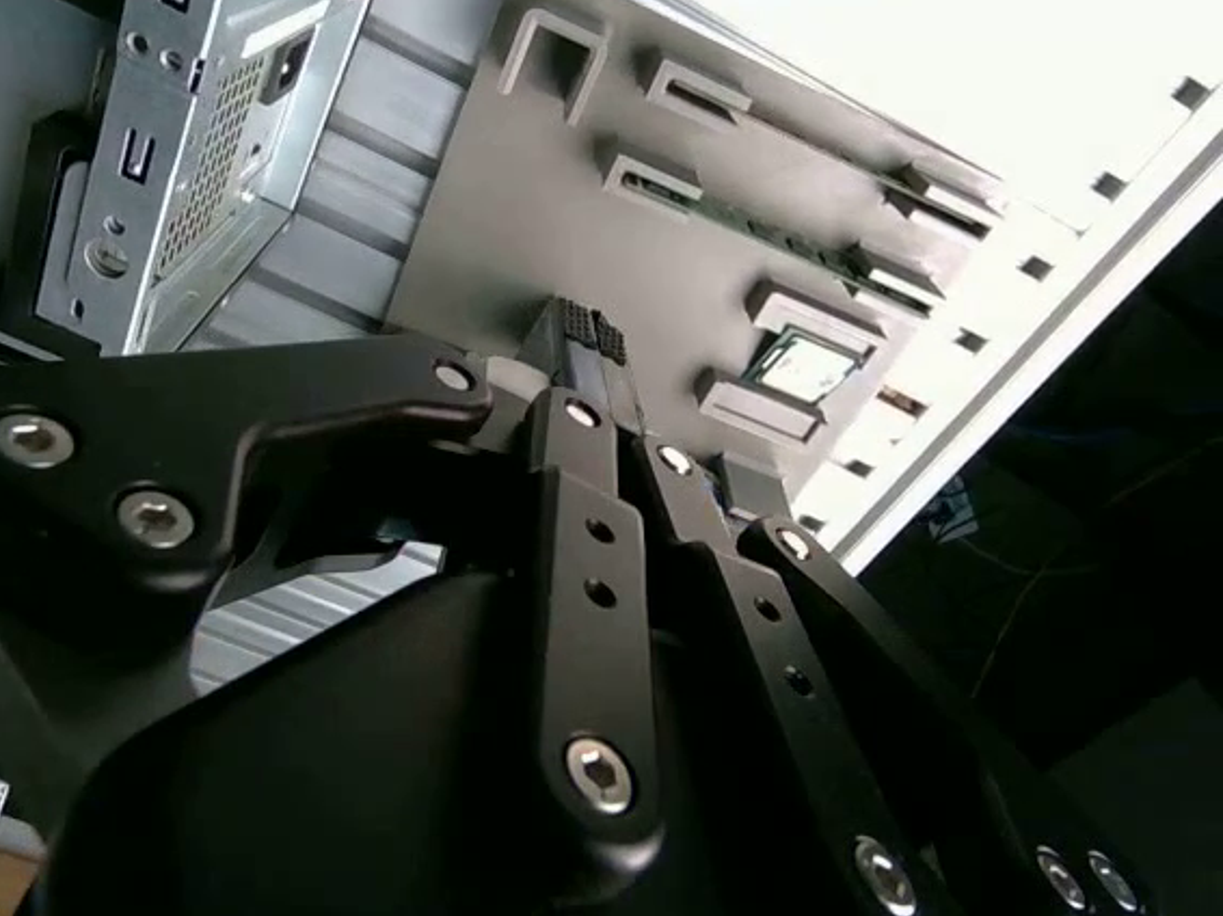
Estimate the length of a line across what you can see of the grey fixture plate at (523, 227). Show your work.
Actual size: about 21.4 cm
Edge pixels: (453, 136), (911, 334)
Apparent size = sqrt((911 - 453)^2 + (334 - 136)^2) = 499 px
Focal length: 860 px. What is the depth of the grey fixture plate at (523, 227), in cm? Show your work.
Depth = focal length * actual size / apparent size = 860 * 21.4 / 499 = 36.9 cm
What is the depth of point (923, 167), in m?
0.333
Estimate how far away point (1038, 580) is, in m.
1.478
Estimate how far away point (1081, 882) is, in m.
0.081
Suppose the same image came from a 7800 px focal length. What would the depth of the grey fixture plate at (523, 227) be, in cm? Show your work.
Depth = focal length * actual size / apparent size = 7800 * 21.4 / 499 = 334.5 cm
